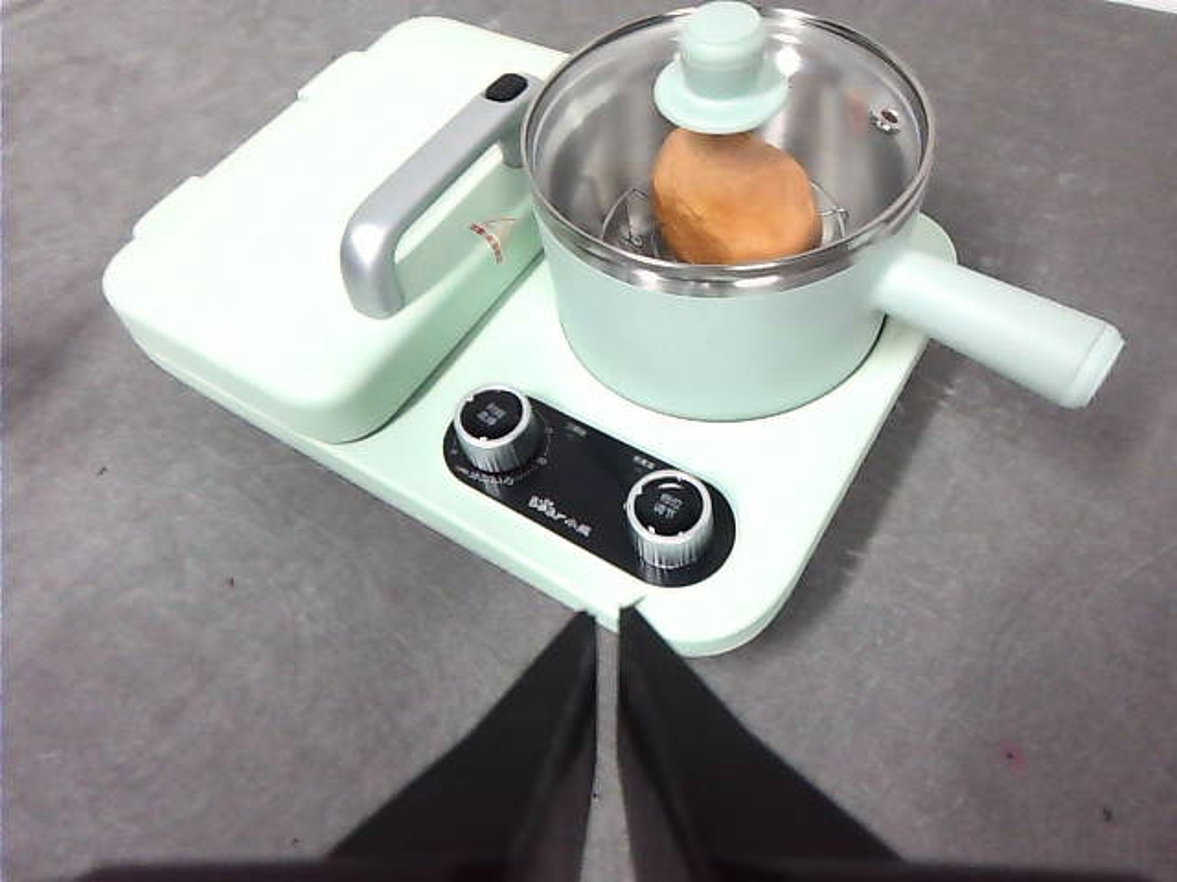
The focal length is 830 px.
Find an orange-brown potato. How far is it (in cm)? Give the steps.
Pixel: (732, 197)
Edges: (653, 196), (811, 196)
Size in the image = 811 - 653 = 158 px
Real size ~ 6.3 cm
Depth = focal length * real size / size in the image = 830 * 6.3 / 158 = 33.1 cm
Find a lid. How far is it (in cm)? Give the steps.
Pixel: (852, 120)
Edges: (528, 172), (931, 124)
Size in the image = sqrt((931 - 528)**2 + (172 - 124)**2) = 406 px
Real size ~ 15.3 cm
Depth = focal length * real size / size in the image = 830 * 15.3 / 406 = 31.3 cm
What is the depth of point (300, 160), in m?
0.429
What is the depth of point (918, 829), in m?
0.314
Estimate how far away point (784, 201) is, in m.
0.314
